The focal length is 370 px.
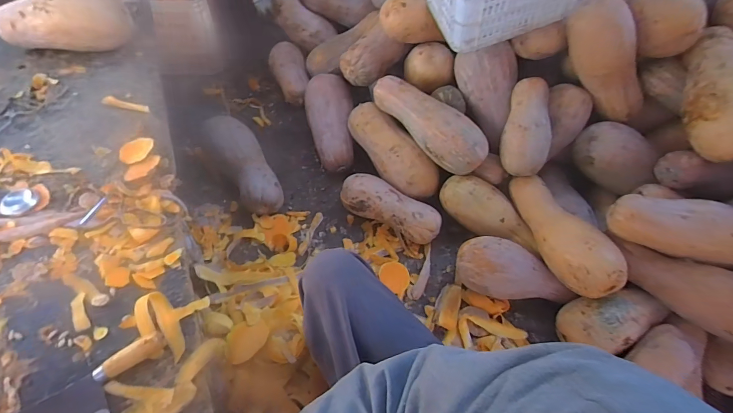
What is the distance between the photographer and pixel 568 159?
3.666 feet

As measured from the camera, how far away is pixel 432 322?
0.95m

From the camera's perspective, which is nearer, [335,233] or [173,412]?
[173,412]

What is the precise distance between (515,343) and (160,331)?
794mm

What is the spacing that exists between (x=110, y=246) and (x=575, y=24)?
1.20 meters

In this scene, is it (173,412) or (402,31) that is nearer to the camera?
(173,412)

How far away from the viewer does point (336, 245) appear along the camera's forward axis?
1072mm

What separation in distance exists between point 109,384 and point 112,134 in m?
0.56

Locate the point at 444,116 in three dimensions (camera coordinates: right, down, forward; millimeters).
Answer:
(213, -246, 1005)

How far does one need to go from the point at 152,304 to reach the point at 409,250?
666 millimetres

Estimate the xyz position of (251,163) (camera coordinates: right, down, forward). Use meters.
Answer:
(-0.345, -0.130, 1.104)

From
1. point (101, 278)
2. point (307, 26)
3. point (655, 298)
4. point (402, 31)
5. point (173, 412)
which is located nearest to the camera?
point (173, 412)

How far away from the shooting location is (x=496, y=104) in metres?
1.08

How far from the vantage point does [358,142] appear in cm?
116.5

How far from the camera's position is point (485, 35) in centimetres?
96.0

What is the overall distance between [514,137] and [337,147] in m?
0.52

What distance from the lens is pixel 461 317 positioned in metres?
0.95

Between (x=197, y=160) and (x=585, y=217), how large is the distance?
117.9cm

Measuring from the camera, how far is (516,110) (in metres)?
1.03

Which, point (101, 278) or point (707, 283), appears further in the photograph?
point (707, 283)

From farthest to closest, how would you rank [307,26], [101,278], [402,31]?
1. [307,26]
2. [402,31]
3. [101,278]

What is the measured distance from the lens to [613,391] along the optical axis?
0.23 m

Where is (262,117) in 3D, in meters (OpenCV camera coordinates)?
(-0.384, -0.331, 1.358)
